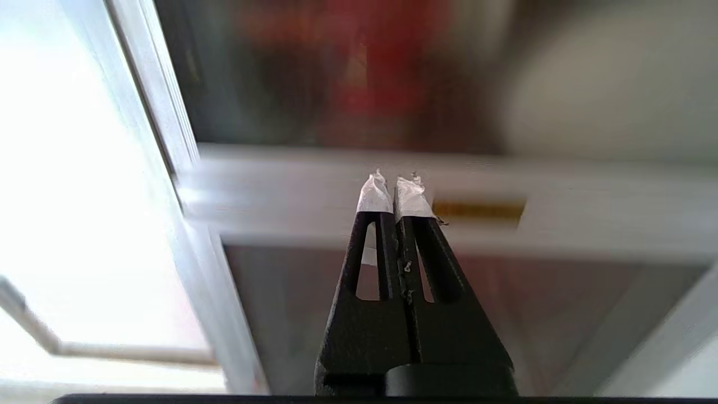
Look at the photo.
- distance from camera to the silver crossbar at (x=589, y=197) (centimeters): 35
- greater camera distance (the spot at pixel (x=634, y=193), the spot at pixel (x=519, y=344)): spot at pixel (x=519, y=344)
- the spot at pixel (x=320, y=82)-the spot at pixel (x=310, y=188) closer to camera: spot at pixel (x=320, y=82)
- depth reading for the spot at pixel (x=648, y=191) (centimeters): 34
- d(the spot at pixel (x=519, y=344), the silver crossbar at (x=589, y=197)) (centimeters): 27
